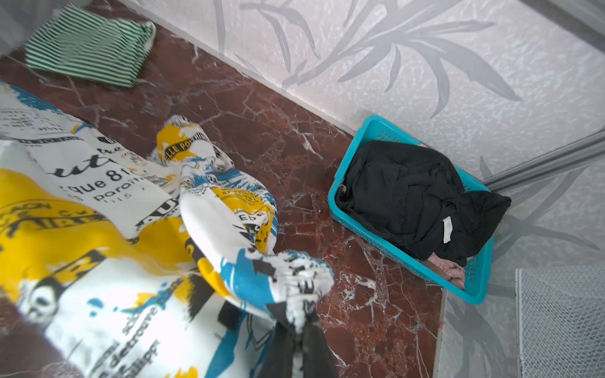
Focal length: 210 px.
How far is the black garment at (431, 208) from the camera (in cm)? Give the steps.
Actual size ≈ 32.9 cm
Opposite edges: (352, 160), (486, 241)
Size in pixels = √((486 - 352)² + (241 - 160)²) = 157 px
Depth = focal length · actual size / size in pixels = 210 · 32.9 / 157 = 44.0 cm
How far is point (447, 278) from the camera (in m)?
0.436
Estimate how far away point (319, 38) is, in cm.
47.7
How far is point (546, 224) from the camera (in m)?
0.426
